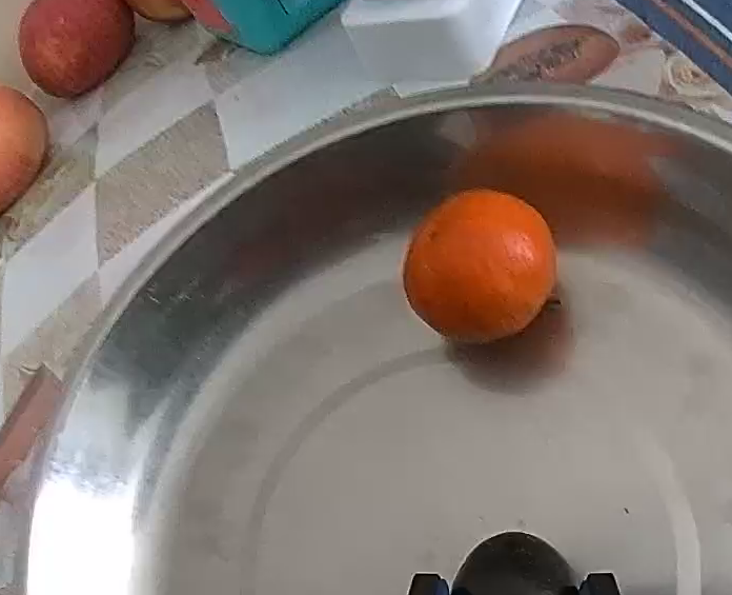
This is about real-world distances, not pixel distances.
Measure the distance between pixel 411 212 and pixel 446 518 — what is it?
0.270 ft

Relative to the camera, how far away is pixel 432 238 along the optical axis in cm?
14.6

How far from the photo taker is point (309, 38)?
0.888 feet

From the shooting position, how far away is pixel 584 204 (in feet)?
0.507

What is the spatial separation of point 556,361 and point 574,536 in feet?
0.139

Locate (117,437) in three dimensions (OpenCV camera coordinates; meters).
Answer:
(-0.074, 0.037, 0.176)

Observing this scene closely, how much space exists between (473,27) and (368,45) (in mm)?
38

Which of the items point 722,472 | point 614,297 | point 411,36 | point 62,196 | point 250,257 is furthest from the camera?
point 62,196

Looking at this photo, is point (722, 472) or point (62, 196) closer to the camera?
point (722, 472)

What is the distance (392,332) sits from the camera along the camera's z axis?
0.172m

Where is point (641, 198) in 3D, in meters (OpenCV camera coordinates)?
(0.064, -0.026, 0.144)

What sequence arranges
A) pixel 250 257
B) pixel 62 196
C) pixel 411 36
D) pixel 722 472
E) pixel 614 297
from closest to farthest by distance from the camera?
pixel 722 472
pixel 614 297
pixel 250 257
pixel 411 36
pixel 62 196

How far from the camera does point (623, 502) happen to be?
0.413 feet

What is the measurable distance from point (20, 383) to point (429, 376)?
0.590ft

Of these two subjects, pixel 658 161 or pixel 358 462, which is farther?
pixel 358 462

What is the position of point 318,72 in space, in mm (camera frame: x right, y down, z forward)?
(-22, -92, 253)

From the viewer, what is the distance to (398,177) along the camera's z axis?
0.174 meters

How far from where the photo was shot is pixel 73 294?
24.8 cm

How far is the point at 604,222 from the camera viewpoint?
0.153m

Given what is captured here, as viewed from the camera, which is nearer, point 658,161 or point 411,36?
point 658,161

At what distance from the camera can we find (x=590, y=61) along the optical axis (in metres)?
0.197

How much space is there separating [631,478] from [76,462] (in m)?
0.148

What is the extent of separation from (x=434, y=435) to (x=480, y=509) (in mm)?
22
